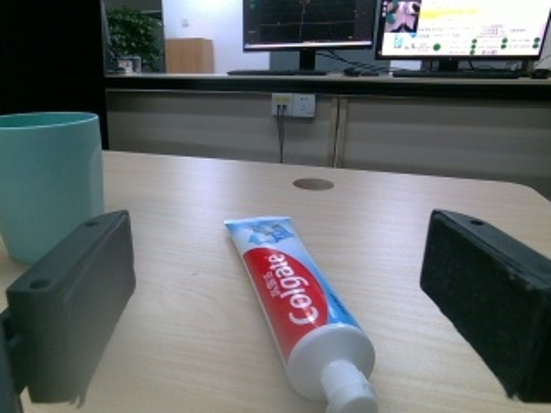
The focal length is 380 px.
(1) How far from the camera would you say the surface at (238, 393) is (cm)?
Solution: Estimated at 16.5 centimeters.
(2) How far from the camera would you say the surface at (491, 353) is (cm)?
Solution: Estimated at 7.9 centimeters.
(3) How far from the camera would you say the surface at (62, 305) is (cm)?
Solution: Estimated at 6.0 centimeters.
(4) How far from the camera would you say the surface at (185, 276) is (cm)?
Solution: Estimated at 25.4 centimeters.
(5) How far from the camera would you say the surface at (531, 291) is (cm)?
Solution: Estimated at 6.8 centimeters.
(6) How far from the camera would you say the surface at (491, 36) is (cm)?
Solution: Estimated at 144.8 centimeters.
